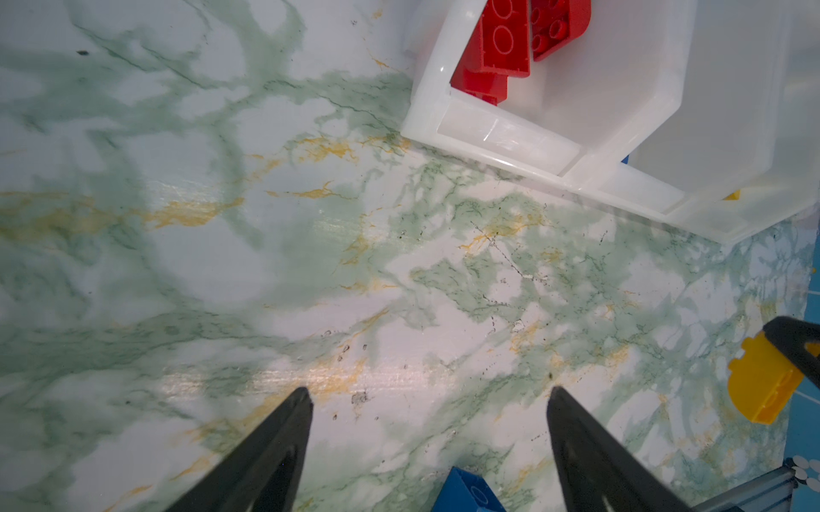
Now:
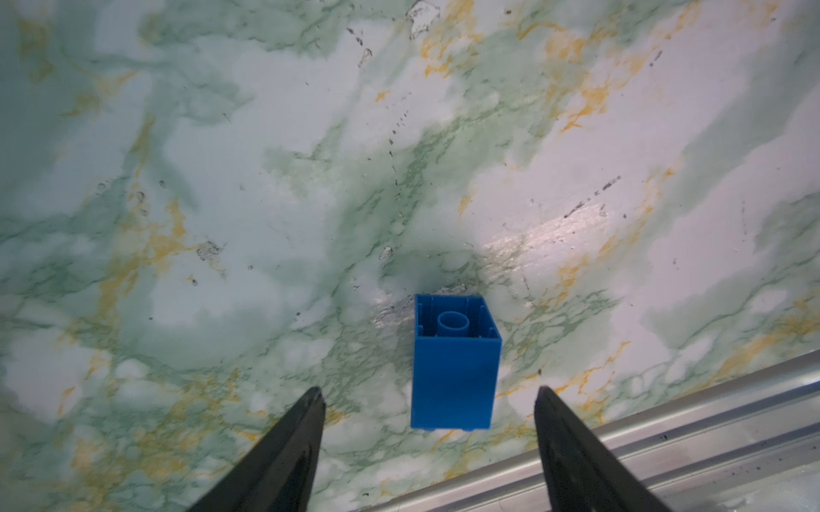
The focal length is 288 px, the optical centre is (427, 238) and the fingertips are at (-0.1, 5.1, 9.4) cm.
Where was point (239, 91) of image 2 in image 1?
[435, 319]
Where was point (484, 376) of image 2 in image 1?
out of view
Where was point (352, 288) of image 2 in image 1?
[423, 452]
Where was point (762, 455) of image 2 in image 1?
out of view
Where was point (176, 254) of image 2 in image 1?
[338, 393]
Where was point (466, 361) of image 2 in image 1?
out of view
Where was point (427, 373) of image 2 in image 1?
out of view
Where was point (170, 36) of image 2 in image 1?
[422, 280]
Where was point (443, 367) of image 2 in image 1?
out of view
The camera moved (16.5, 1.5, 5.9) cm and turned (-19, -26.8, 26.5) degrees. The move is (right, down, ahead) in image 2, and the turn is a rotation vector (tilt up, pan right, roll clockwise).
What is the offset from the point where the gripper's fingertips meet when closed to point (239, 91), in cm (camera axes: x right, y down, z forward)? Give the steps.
Match in image 1: (435, 319)
Lens distortion: small
With the camera's turn undone = (435, 319) rotated by (19, 26.8, -26.5) degrees = (595, 180)
Parallax in x = 595 - 239 = 356 px
Pixels from centre = 595 - 427 = 168 px
Depth = (focal length × move right - pixels from centre × move ahead) / parallax = (288 × 16.5 - 168 × 5.9) / 356 = (4752 - 991.2) / 356 = 3760.8 / 356 = 10.6 cm
Right of the camera ≈ -7.0 cm
Down from the camera ≈ -5.1 cm
Offset = (right, down, depth) - fingertips = (-7.0, -5.1, 10.6) - (-0.1, 5.1, 9.4) = (-6.9, -10.2, 1.2) cm
Would closing now pinch that exact spot? no
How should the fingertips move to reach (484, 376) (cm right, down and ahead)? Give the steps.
Match in image 1: out of view, so can't triangulate
Depth ≈ 10.6 cm
Right of the camera ≈ 2.1 cm
Down from the camera ≈ 4.8 cm
Offset = (right, down, depth) - fingertips = (2.1, 4.8, 10.6) - (-0.1, 5.1, 9.4) = (2.2, -0.3, 1.2) cm
Would closing now pinch that exact spot? maybe
